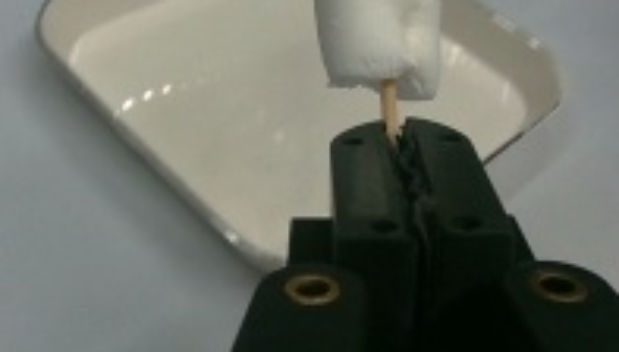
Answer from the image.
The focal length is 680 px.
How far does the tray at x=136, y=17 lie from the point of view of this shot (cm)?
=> It's roughly 26.4 cm from the lens.
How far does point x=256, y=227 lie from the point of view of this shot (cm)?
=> It's roughly 20.8 cm from the lens.
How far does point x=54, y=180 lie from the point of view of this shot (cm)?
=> It's roughly 21.3 cm from the lens.
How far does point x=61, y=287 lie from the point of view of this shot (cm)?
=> It's roughly 19.0 cm from the lens.
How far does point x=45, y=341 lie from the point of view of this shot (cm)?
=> It's roughly 17.9 cm from the lens.
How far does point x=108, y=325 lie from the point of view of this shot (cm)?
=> It's roughly 18.4 cm from the lens.
